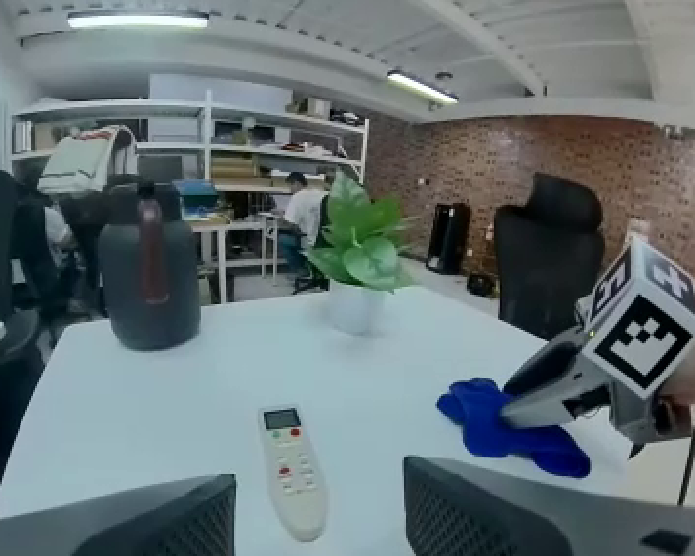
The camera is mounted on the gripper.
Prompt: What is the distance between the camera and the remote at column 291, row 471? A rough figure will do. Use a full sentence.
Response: Relative to the camera, the remote at column 291, row 471 sits at a depth of 20 centimetres.

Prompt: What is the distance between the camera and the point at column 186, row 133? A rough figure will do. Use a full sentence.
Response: Relative to the camera, the point at column 186, row 133 sits at a depth of 386 centimetres.

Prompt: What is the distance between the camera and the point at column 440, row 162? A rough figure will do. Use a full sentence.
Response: Relative to the camera, the point at column 440, row 162 sits at a depth of 489 centimetres.

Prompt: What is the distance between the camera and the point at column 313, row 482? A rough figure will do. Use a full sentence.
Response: Relative to the camera, the point at column 313, row 482 sits at a depth of 19 centimetres.

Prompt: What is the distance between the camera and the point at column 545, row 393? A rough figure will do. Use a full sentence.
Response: Relative to the camera, the point at column 545, row 393 sits at a depth of 22 centimetres.

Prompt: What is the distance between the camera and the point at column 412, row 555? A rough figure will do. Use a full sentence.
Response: Relative to the camera, the point at column 412, row 555 sits at a depth of 15 centimetres.

